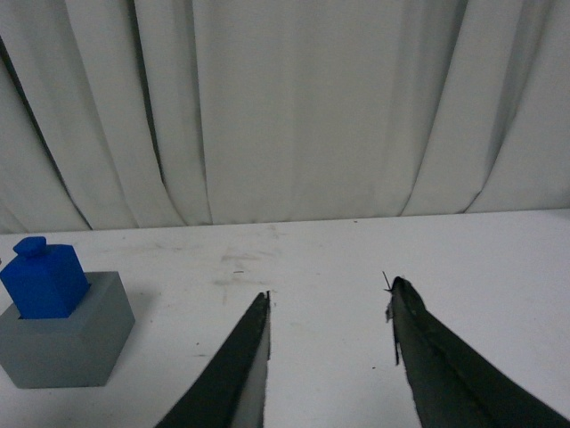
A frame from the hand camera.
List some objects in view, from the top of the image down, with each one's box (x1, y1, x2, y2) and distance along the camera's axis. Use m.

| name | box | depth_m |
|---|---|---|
| white curtain | [0, 0, 570, 233] | 0.473 |
| blue cube with knob | [0, 236, 134, 389] | 0.329 |
| gray box | [0, 272, 134, 389] | 0.333 |

